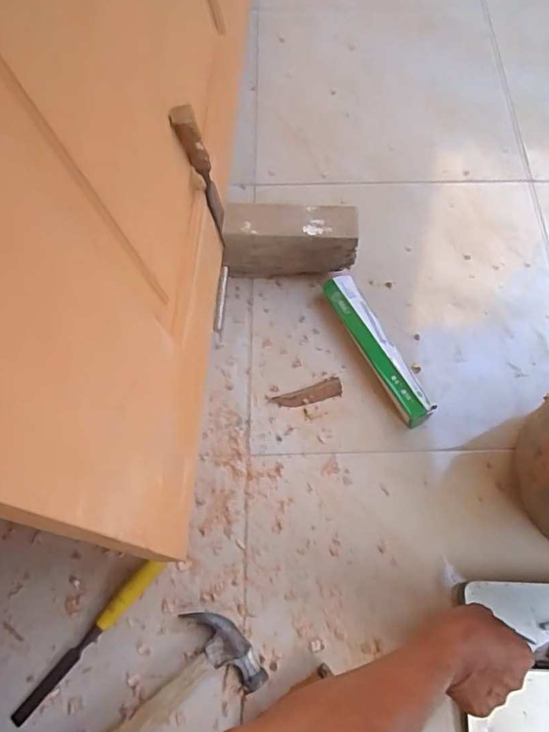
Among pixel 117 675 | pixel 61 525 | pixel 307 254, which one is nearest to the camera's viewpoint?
pixel 61 525

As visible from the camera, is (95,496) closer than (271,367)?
Yes

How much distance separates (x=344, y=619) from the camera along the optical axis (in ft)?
1.942

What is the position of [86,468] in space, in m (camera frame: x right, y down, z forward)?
(-0.139, 0.078, 0.379)

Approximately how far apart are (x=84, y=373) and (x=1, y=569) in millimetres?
413

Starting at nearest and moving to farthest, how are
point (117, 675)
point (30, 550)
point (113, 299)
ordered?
point (113, 299) → point (117, 675) → point (30, 550)

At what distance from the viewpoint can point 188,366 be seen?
588 mm

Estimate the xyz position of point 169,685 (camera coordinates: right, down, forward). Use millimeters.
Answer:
(-118, 364, 554)

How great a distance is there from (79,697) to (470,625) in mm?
458

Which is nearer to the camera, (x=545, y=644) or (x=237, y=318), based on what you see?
(x=545, y=644)

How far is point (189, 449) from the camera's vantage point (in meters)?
0.557

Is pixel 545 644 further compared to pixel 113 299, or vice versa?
pixel 545 644

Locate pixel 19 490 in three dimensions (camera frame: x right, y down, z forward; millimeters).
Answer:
(-157, 78, 315)

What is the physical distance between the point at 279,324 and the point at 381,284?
17.9 centimetres

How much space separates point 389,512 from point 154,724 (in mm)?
366

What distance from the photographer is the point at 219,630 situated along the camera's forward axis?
22.69 inches

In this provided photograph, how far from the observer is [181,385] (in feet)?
1.863

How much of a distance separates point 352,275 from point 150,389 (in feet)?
1.382

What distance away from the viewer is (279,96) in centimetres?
99.6

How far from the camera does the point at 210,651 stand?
0.566 m

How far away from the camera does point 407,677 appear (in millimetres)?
386

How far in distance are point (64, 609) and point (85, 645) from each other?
53 mm

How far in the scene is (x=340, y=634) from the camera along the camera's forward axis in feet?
1.914
